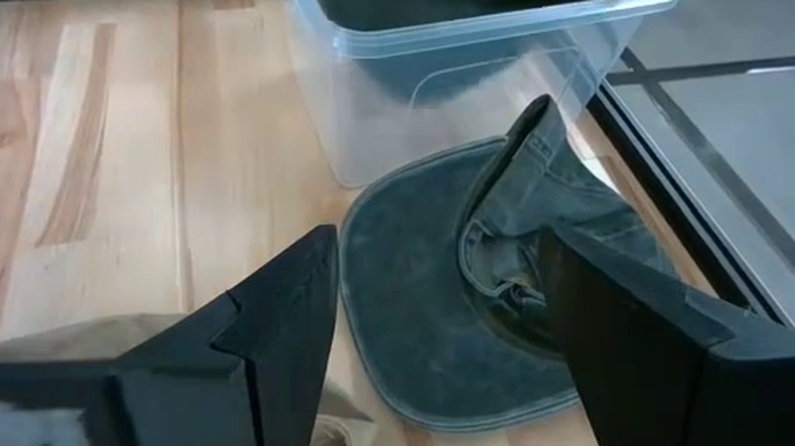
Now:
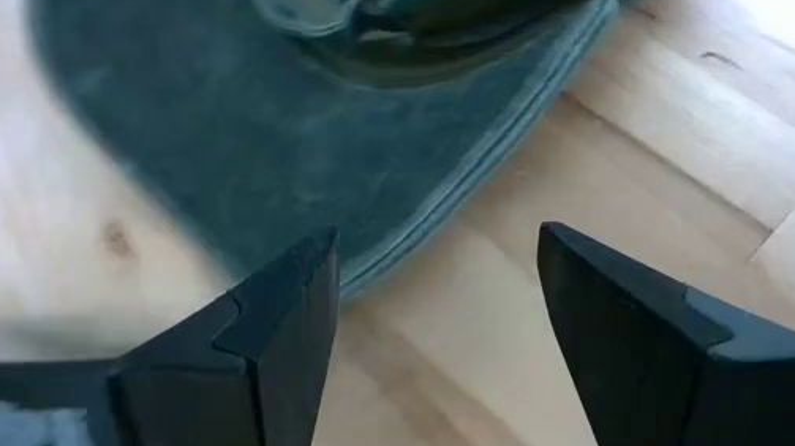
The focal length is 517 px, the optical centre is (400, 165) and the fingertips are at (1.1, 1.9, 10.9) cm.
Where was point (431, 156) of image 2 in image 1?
[515, 390]
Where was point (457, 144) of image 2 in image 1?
[532, 393]
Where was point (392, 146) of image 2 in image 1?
[496, 371]
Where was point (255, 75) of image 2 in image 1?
[437, 287]
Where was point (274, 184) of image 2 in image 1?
[420, 349]
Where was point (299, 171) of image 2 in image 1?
[438, 351]
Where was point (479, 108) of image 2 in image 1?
[548, 382]
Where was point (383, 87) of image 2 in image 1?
[498, 336]
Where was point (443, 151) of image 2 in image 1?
[522, 391]
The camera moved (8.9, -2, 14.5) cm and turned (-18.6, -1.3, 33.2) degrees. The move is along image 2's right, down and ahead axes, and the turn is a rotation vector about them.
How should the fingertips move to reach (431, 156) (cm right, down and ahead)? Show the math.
In image 1: (515, 390)
Lens distortion: small
Corrected for the turn = (515, 390) rotated by (18.6, 1.3, -33.2) degrees = (573, 124)
Disparity in x = 573 − 431 = 142 px
Pixels from centre = 573 − 400 = 173 px
Depth = (focal length × move right − pixels from centre × move ahead) / disparity = (517 × 8.9 − 173 × 14.5) / 142 = (4601.3 − 2508.5) / 142 = 2092.8 / 142 = 14.7 cm
Right of the camera = (x − centre x) × depth / focal length = (431 − 400) × 14.7 / 517 = 0.9 cm
Down from the camera = (y − centre y) × depth / focal length = (156 − 165) × 14.7 / 517 = -0.3 cm
From the fingertips = (right, down, depth) − fingertips = (0.9, -0.3, 14.7) − (1.1, 1.9, 10.9) = (-0.2, -2.2, 3.8) cm
Between the fingers? no
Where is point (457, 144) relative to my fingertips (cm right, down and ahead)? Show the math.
In image 1: (532, 393)
Lens distortion: small
Corrected for the turn = (532, 393) rotated by (18.6, 1.3, -33.2) degrees = (589, 117)
Disparity in x = 589 − 457 = 132 px
Pixels from centre = 589 − 400 = 189 px
Depth = (focal length × move right − pixels from centre × move ahead) / disparity = (517 × 8.9 − 189 × 14.5) / 132 = (4601.3 − 2740.5) / 132 = 1860.8 / 132 = 14.1 cm
Right of the camera = (x − centre x) × depth / focal length = (457 − 400) × 14.1 / 517 = 1.6 cm
Down from the camera = (y − centre y) × depth / focal length = (144 − 165) × 14.1 / 517 = -0.6 cm
From the fingertips = (right, down, depth) − fingertips = (1.6, -0.6, 14.1) − (1.1, 1.9, 10.9) = (0.5, -2.5, 3.2) cm
Between the fingers? no
